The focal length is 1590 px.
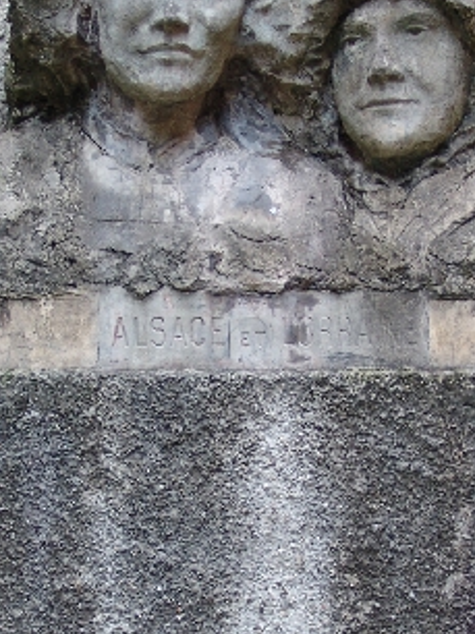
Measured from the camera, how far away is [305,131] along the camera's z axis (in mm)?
2787

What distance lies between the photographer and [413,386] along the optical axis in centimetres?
260

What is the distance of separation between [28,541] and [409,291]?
752mm

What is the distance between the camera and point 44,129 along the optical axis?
2.77m

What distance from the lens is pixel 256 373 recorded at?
2.59 meters

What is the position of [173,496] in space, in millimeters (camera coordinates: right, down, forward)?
(-105, 292, 2572)

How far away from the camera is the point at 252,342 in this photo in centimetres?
262

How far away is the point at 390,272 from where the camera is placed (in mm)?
2646

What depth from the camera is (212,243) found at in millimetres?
2635

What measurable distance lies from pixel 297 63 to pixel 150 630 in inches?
39.0

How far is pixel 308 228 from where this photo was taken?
2.67 m

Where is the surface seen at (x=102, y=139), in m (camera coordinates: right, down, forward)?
(-0.23, -0.30, 2.74)

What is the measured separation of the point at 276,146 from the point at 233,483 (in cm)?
60

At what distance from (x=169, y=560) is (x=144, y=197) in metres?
0.61

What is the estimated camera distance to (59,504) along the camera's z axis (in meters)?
2.58

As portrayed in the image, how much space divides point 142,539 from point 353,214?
25.8 inches

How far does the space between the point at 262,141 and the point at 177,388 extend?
19.0 inches

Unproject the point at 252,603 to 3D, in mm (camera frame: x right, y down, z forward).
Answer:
(24, 466, 2561)
